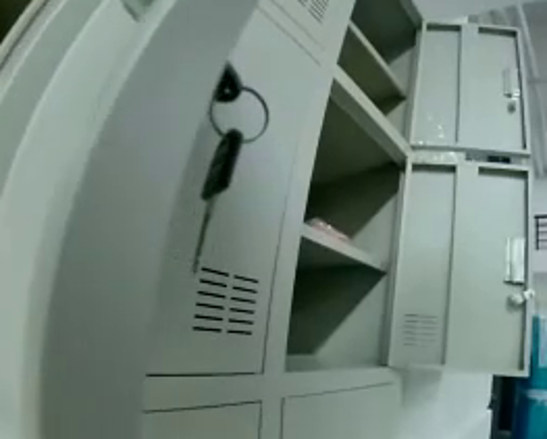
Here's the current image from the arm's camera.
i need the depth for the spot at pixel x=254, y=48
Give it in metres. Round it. 0.39 metres or so.
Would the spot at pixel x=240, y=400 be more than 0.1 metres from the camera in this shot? yes
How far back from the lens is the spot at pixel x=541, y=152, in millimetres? Maybe 4838 millimetres.
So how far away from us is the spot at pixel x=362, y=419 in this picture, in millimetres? I'd say 415 millimetres.
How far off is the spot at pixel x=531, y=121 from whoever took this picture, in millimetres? Somewhere near 4407 millimetres.
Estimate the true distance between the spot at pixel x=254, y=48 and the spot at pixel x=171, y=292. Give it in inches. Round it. roughly 11 inches
